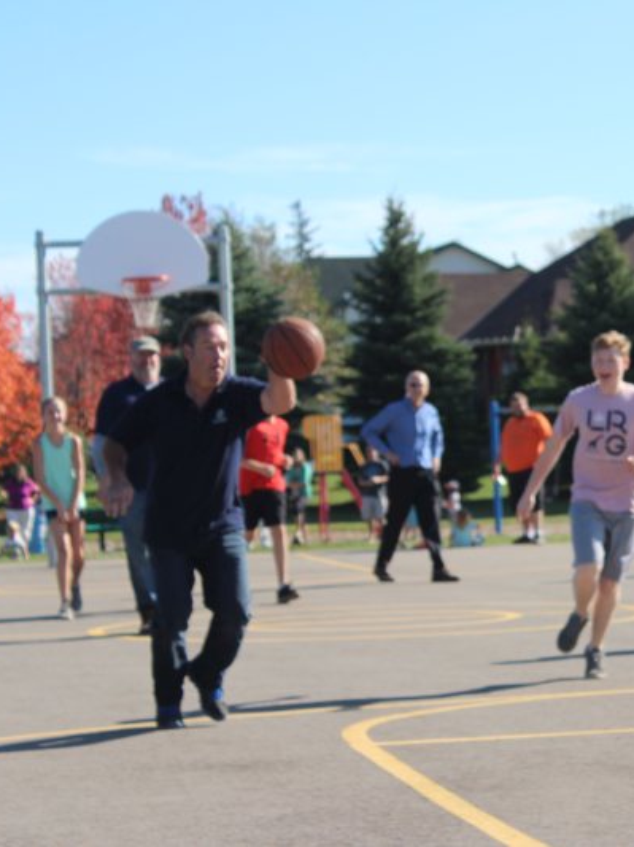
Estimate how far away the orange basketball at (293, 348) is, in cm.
891.4
